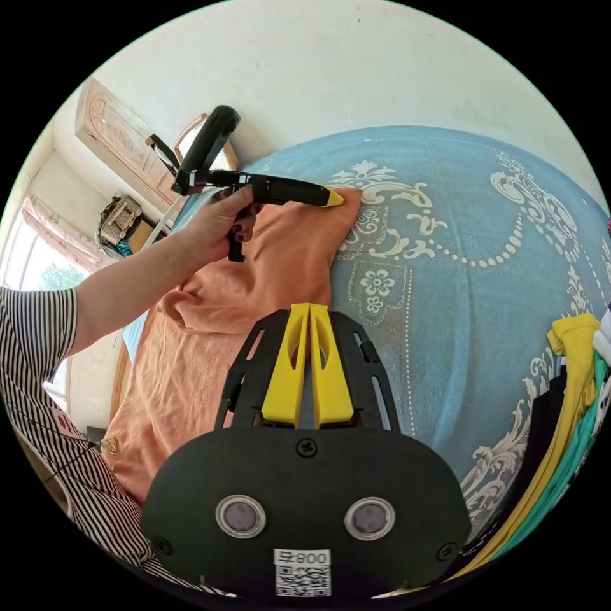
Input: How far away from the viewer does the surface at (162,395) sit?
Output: About 0.278 meters
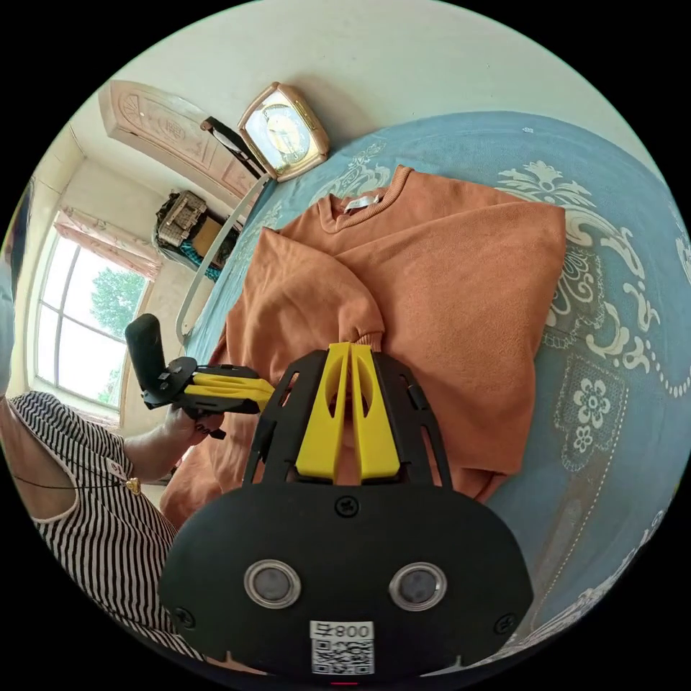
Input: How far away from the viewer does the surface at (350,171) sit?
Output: About 0.414 meters
